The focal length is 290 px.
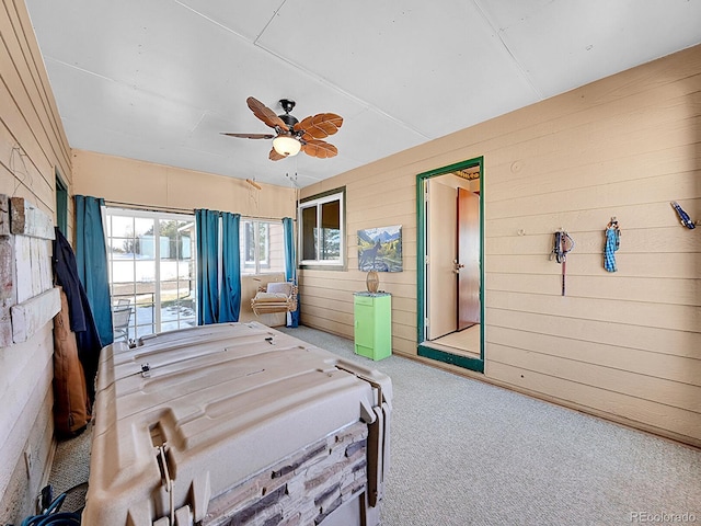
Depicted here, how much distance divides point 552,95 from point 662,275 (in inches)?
66.2

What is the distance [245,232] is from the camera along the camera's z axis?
205 inches

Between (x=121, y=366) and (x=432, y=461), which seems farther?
(x=432, y=461)

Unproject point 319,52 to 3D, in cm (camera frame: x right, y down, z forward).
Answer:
(-22, -146, 202)

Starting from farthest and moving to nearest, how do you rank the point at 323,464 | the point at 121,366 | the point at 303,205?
the point at 303,205
the point at 121,366
the point at 323,464

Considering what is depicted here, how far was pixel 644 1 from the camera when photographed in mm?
1656

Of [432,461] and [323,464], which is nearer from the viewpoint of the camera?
[323,464]

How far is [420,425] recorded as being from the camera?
2297mm

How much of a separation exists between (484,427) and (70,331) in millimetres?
3273

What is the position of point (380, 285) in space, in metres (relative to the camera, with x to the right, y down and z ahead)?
(0.43, 0.32, 4.22)

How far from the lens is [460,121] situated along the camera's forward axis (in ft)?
9.95

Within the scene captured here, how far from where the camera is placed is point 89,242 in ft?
11.8

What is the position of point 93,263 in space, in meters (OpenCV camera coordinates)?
(-3.18, 0.01, 3.63)

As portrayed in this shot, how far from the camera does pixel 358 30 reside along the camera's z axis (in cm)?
184

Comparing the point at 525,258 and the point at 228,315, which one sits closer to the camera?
the point at 525,258

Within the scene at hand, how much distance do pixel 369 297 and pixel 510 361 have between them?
1.70 m

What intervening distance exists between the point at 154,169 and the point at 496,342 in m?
4.92

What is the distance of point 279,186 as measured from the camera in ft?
18.0

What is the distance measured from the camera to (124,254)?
4055mm

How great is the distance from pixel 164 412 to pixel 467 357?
3.02 meters

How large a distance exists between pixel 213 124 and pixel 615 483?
13.9ft

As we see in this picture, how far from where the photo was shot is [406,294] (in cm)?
388

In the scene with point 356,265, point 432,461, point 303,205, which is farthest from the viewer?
point 303,205
